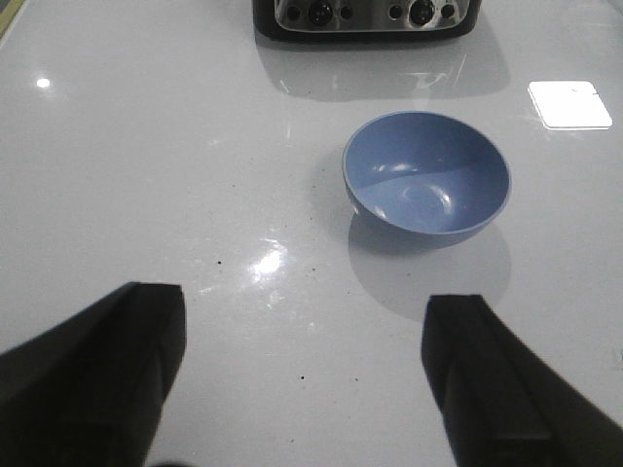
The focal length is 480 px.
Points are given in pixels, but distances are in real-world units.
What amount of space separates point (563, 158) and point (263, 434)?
0.376 m

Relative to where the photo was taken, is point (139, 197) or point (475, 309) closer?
point (475, 309)

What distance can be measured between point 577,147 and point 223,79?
15.01 inches

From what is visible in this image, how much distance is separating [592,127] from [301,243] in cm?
33.2

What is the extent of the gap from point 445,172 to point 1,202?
403 millimetres

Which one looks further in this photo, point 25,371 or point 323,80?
point 323,80

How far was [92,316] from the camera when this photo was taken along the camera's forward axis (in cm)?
9.1

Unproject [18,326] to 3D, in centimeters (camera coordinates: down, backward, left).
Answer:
(8.6, -36.0, 22.0)

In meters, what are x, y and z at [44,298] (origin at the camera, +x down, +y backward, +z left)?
(0.067, -0.374, 0.208)

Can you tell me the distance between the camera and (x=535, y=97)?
1.730ft

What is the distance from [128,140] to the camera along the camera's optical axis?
483 millimetres

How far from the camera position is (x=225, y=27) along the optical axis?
0.608 m

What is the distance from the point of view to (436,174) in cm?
44.5

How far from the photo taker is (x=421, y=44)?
1.935 ft

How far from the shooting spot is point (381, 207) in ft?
1.400

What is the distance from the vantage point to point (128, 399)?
76mm

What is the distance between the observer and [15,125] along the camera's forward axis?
1.625 ft

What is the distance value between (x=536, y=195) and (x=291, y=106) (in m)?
0.261

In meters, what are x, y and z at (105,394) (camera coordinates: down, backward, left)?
(0.029, -0.076, 0.033)

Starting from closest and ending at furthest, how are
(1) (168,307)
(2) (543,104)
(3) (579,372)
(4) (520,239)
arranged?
(1) (168,307) → (3) (579,372) → (4) (520,239) → (2) (543,104)

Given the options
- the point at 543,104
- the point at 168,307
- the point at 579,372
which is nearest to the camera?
the point at 168,307

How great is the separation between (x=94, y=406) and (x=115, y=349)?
0.046ft
